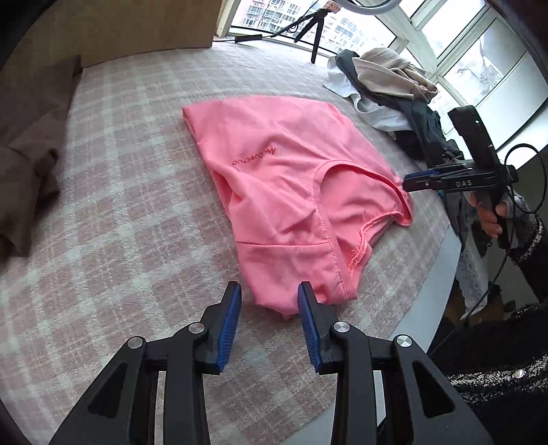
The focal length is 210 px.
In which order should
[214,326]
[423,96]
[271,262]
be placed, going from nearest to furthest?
[214,326] → [271,262] → [423,96]

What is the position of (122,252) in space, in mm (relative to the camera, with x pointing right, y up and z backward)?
(-104, -14, -120)

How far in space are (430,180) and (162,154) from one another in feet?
0.97

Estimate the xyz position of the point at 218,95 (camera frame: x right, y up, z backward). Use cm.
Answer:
(-6.7, 17.6, -22.1)

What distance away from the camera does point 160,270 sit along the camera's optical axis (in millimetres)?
127

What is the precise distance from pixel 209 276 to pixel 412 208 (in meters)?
0.27

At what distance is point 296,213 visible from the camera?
0.14 m

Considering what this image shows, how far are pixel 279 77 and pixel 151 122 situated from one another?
26.1 cm

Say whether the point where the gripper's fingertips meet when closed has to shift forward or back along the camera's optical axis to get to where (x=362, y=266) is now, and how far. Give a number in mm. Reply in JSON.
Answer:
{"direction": "forward", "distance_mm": 33}

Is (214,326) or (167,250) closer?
(214,326)

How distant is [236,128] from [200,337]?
0.536 ft

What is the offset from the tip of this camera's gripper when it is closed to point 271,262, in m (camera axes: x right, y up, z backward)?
(0.001, 0.016, -0.002)

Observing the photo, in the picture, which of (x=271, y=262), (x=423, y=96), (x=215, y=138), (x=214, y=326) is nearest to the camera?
(x=214, y=326)

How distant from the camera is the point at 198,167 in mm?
169

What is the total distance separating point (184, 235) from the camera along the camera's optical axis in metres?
0.14

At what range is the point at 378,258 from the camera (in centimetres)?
20.6

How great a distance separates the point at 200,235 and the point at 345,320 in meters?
0.14

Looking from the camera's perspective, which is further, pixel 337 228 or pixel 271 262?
pixel 337 228

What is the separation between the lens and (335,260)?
142 mm

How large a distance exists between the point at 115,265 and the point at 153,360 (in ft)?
0.28

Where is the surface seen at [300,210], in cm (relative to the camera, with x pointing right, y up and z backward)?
(2.2, 1.6, -14.6)

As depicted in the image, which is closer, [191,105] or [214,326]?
[214,326]

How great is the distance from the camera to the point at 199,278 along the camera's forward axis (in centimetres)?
13.5

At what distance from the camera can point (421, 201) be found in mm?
319

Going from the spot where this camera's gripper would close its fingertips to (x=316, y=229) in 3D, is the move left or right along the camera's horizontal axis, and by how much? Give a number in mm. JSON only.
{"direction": "right", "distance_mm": 33}

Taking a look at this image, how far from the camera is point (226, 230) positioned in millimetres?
157

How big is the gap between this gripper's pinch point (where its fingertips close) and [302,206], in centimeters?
6.2
